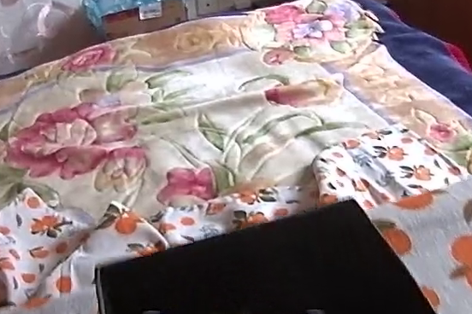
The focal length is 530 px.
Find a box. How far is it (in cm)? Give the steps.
Location: (123, 21)
Edges: (103, 30), (185, 8)
Apparent span = sqrt((185 - 103)^2 + (30 - 8)^2) = 85 px
Actual span ≈ 29.0 cm
Depth = focal length * actual span / apparent span = 530 * 29.0 / 85 = 180.8 cm
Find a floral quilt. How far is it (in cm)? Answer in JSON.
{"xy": [199, 110], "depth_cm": 100.8}
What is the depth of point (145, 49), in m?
1.228
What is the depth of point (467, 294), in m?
0.266
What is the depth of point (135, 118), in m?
1.013
